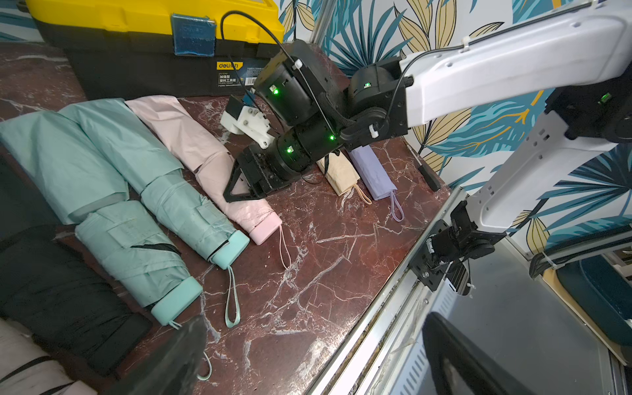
Which is nearer to us in this shot, point (54, 76) or point (218, 372)?
point (218, 372)
What's farther from the viewpoint: point (504, 40) or the pink umbrella at (245, 214)?
pink umbrella at (245, 214)
Work out how far point (267, 181) is from the camera's viewpoint. Report lengths in cm. Digits only.
30.1
The pink sleeve at (170, 127) from the pink umbrella at (245, 214), distance in cm? Digits only.
19.9
Which has the larger depth value, point (346, 164) or the pink sleeve at (170, 127)?
point (346, 164)
How far is point (408, 160) from where the picture was taken in cm? Digits only.
69.6
Report the depth value at point (278, 110). Report lengths in cm. Digits only.
26.2
